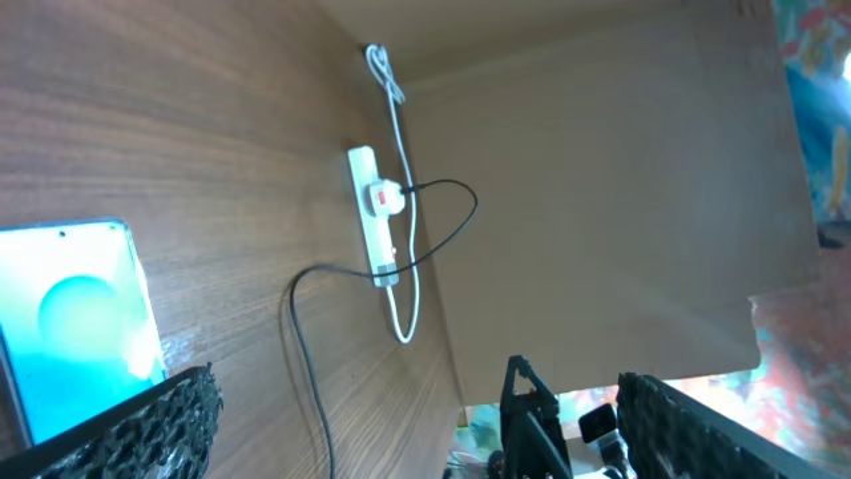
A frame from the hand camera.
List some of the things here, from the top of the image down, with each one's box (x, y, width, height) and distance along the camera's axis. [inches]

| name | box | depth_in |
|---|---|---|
| white power strip | [364, 44, 56, 301] | 31.7 |
| white power strip | [348, 146, 51, 141] | 24.2 |
| white plug | [367, 180, 39, 38] | 23.4 |
| light blue smartphone | [0, 220, 166, 226] | 8.1 |

